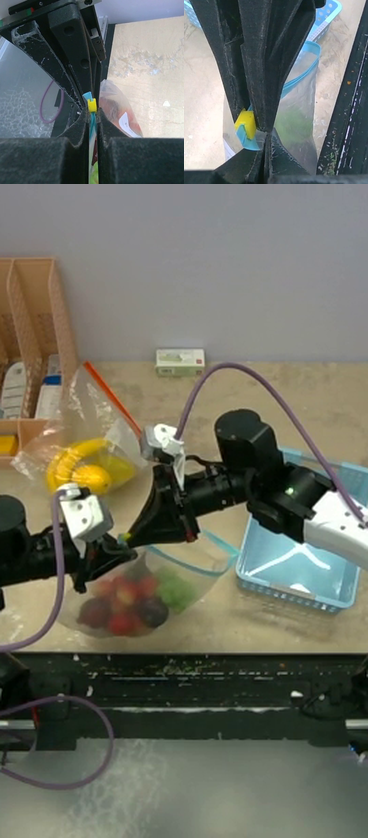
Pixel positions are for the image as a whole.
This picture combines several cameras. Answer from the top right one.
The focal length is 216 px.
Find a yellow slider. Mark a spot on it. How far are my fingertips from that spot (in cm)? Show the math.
Where the fingertips would meet: pixel (266, 132), depth ≈ 14.8 cm
Yellow slider: pixel (245, 122), depth ≈ 10.5 cm
Ahead = object depth − fingertip depth = 10.5 − 14.8 = -4.3 cm
Right of the fingertips ≈ -0.8 cm
Down from the fingertips ≈ -1.2 cm
Total distance = √(ahead² + right² + down²) = √((-4.3)² + (-0.8)² + (-1.2)²) = 4.5 cm
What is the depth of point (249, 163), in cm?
8.6
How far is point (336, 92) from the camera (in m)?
0.449
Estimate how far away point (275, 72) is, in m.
0.113
